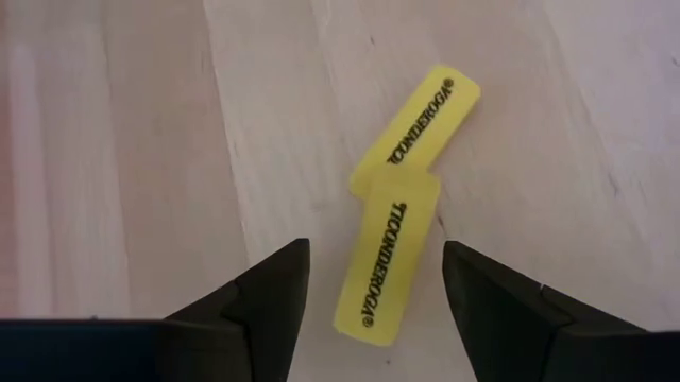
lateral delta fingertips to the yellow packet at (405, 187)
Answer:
0.011 m right
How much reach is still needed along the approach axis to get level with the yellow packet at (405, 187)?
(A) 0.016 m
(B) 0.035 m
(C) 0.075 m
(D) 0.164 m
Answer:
(A)
